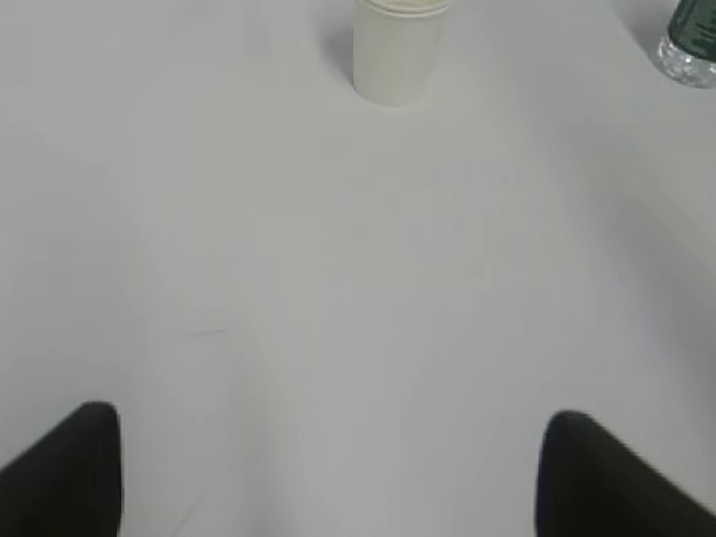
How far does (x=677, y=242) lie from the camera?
1.552ft

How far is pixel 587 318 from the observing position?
430mm

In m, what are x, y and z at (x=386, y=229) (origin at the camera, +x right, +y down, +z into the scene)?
(0.017, -0.023, 0.457)

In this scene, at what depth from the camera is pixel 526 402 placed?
39.2 centimetres

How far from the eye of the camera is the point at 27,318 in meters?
0.394

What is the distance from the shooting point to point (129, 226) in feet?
1.441

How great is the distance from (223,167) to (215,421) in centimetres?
17.5

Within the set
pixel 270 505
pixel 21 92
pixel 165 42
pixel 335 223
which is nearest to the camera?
pixel 270 505

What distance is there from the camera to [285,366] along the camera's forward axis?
39.1 cm

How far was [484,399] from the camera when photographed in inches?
15.39

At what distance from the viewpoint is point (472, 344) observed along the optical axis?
0.410 metres

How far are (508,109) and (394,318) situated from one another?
0.204 metres

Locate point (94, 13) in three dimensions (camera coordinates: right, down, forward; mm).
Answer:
(-199, -193, 567)

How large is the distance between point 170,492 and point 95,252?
0.149m

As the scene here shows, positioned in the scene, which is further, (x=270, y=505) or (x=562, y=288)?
(x=562, y=288)

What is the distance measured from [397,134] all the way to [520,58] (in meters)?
0.136

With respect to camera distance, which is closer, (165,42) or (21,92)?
(21,92)

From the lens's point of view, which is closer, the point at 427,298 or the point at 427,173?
the point at 427,298

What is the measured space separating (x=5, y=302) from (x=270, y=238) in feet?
0.479

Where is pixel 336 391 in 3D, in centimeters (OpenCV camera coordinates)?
(-1.1, 6.1, 38.5)

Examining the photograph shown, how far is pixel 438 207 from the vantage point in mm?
472

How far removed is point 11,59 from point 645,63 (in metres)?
0.465

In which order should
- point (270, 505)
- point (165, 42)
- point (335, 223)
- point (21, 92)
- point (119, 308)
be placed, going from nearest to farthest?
1. point (270, 505)
2. point (119, 308)
3. point (335, 223)
4. point (21, 92)
5. point (165, 42)
